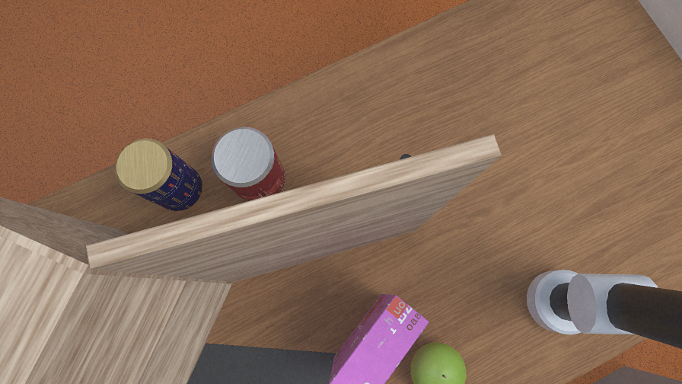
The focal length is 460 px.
[request] Looking at this photo, what's the depth of the can located at (157,174), in centimeters? Don't use digits.
[reply] Fifty-two centimetres
[request] Would you say pixel (626,296) lies more than 30 centimetres from where the camera is?
[reply] Yes
[request] For this image, determine the depth of the box located at (377,343). In centimeters, please. Don't use digits.
[reply] Forty-two centimetres
[request] How far is pixel (460,159) from me, looking through this camera, in centimeters? Don't use digits.
[reply] Twenty-seven centimetres
[request] How far is pixel (467,148) from me, looking through this camera, in centimeters? Don't use digits.
[reply] Twenty-eight centimetres
[request] Please tell me whether pixel (587,282) or pixel (667,253) is farther from the camera.
[reply] Pixel (667,253)
[request] Work out how far the can located at (157,174) is from the box located at (377,343). In centimeters, please. Don't use digits.
[reply] Thirty centimetres
